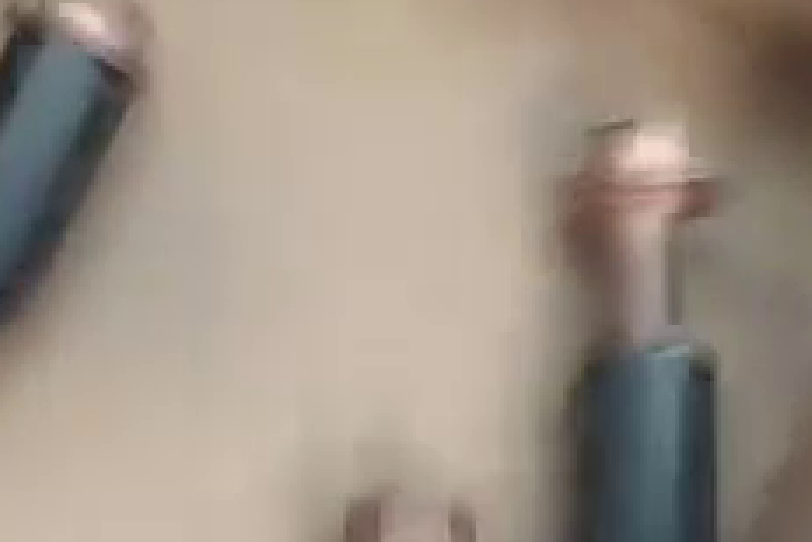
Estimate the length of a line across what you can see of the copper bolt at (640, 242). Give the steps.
Actual size ≈ 3.0 cm
Endpoints: (640, 124), (640, 344)
Size in pixels = 344 − 124 = 220 px
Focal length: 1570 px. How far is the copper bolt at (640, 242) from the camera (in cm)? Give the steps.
Depth = focal length × actual size / size in pixels = 1570 × 3.0 / 220 = 21.4 cm
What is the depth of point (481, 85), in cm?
22.0
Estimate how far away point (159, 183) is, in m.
0.218
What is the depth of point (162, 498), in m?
0.210
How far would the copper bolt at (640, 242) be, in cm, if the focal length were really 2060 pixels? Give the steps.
Depth = focal length × actual size / size in pixels = 2060 × 3.0 / 220 = 28.1 cm
